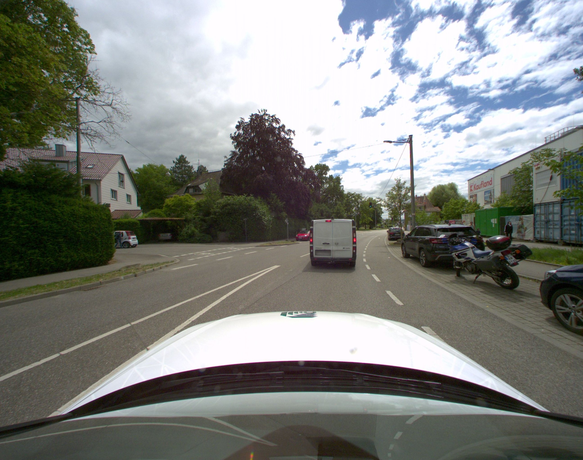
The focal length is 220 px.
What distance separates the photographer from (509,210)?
20.2 m

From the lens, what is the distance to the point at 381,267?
8671 millimetres

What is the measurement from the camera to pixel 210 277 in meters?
7.06

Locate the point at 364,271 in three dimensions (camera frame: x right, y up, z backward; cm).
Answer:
(247, -151, -786)

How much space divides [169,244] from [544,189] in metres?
31.4

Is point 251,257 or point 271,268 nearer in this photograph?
point 271,268

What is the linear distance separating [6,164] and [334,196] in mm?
55318

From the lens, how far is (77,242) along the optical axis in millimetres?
9652

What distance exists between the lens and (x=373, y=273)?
7592mm

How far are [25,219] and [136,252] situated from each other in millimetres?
8786

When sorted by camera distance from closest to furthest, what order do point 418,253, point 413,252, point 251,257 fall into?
1. point 418,253
2. point 413,252
3. point 251,257

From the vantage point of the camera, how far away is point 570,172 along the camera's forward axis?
633cm

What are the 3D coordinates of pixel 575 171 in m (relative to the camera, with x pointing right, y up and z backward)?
(7.74, 1.56, -6.02)

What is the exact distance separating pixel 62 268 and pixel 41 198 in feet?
9.71

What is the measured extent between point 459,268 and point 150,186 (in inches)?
2231

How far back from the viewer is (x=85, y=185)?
1082 cm

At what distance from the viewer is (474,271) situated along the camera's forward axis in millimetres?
5975

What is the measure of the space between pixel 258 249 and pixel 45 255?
38.5 feet

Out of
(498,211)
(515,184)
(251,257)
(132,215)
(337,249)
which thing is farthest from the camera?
(132,215)

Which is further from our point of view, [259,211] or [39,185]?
[259,211]

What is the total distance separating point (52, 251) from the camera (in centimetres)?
885

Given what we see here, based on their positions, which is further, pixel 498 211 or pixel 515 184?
pixel 498 211

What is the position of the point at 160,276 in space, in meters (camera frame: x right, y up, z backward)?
(-4.94, -1.72, -7.96)
